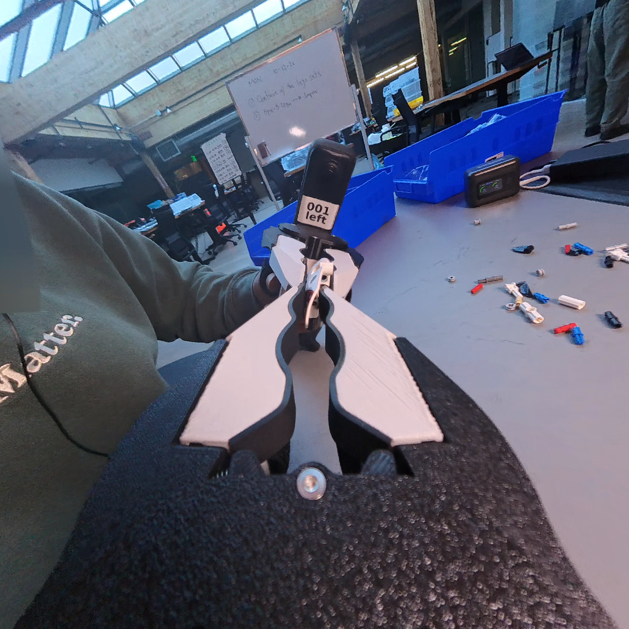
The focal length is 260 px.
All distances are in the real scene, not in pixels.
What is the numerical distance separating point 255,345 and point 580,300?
28.0cm

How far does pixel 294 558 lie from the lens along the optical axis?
0.139 ft

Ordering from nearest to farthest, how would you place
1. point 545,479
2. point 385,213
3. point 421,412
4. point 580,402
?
point 421,412 → point 545,479 → point 580,402 → point 385,213

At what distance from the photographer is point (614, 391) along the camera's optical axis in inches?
6.59

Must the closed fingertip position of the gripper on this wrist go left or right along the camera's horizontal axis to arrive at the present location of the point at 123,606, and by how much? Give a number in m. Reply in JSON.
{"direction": "left", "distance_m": 0.027}

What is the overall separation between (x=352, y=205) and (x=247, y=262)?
3.16 m

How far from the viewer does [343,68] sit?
2.02 metres

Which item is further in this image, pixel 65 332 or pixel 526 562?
pixel 65 332

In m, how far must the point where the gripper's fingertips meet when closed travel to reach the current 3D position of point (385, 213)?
0.49

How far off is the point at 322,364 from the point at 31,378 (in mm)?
228

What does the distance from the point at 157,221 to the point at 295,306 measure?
362.5 cm

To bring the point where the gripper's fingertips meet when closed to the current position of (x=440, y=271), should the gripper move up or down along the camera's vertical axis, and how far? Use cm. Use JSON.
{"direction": "up", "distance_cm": 4.3}

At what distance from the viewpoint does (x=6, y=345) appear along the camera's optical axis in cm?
16.5

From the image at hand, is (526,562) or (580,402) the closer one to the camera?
(526,562)

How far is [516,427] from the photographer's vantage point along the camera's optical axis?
17.2 centimetres

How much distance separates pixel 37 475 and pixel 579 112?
17.495ft

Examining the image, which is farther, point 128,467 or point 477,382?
point 477,382

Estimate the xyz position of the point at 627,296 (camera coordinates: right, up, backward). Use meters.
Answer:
(0.259, 0.015, -0.218)

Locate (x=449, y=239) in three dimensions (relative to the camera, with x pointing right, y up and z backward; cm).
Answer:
(21.2, 11.7, -41.4)

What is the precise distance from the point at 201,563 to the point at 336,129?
2713mm

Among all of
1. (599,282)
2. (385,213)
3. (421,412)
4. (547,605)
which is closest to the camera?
(547,605)

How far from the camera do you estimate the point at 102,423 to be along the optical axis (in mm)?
198

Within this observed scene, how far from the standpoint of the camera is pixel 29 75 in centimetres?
369.9

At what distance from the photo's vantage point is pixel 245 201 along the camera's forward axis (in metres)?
4.66

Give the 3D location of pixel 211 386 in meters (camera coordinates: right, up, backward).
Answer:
(-0.030, -0.021, -0.077)

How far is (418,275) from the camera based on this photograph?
36.5 cm

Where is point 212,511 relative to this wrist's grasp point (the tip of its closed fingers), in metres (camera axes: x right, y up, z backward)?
(-0.019, -0.050, 0.105)
